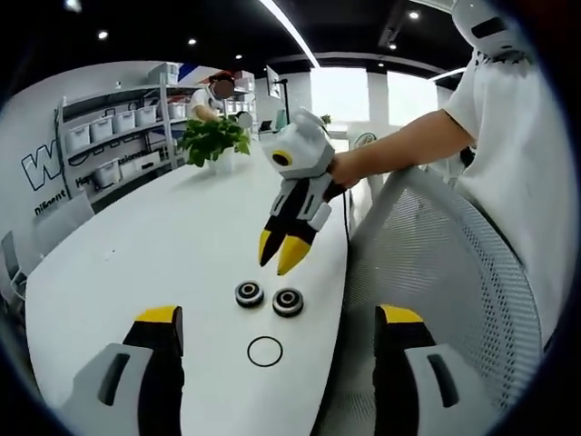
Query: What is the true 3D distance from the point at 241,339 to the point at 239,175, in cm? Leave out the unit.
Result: 72.7
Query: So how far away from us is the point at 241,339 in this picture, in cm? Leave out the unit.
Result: 21.5
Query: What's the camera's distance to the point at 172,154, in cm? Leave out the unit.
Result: 216.3
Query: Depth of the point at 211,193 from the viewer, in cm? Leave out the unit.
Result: 66.7
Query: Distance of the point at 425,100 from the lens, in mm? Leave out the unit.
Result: 3493
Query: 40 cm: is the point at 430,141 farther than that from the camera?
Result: no
